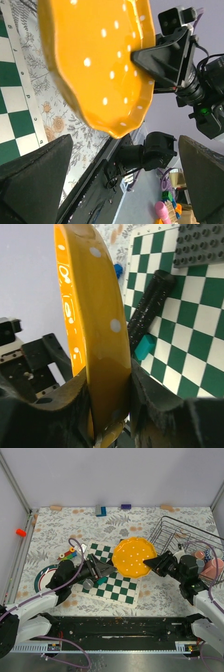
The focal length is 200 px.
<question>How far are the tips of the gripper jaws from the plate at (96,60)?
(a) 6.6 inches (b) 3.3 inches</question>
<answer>b</answer>
